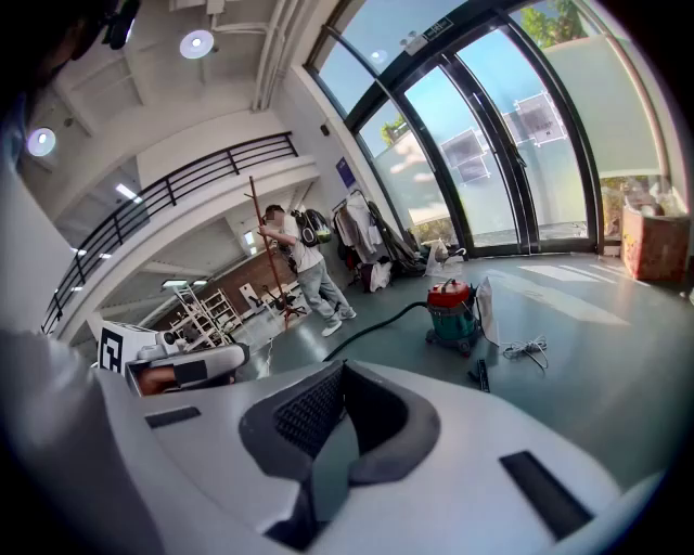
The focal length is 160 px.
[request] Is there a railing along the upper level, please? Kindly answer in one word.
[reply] Yes
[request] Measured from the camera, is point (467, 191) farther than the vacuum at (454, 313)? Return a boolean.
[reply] true
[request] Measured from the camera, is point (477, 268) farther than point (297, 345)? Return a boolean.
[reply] false
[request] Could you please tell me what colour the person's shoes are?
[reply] The person's shoes are white.
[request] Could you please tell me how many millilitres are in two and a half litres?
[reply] 2,500 millilitres
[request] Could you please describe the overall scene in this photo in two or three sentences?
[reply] This is a wide, fisheye view of a bright, high-ceilinged indoor space with tall windows and glass doors along one side. A person stands holding a tall wooden stand, near a rack of hanging clothes, and a wheeled cleaning machine with a hose sits on the smooth floor. A railed upper level runs along the other side, and pale equipment with dark parts fills the foreground.
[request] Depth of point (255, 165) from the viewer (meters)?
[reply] 2.49 meters
